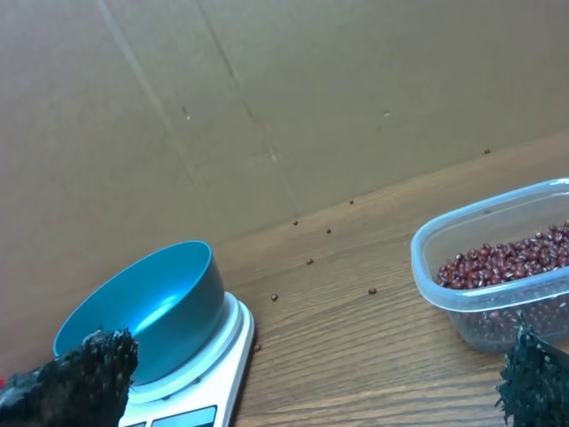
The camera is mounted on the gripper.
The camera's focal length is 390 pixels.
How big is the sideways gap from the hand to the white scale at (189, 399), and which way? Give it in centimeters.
left by 12.2
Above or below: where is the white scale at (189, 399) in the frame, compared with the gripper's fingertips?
Below.
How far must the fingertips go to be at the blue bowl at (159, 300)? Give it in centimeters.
42.1
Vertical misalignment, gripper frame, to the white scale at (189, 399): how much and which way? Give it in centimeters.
down by 22.3
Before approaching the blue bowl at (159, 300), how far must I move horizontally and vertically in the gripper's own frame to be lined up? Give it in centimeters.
left by 20.0, down by 21.7
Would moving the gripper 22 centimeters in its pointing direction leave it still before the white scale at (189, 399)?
No.
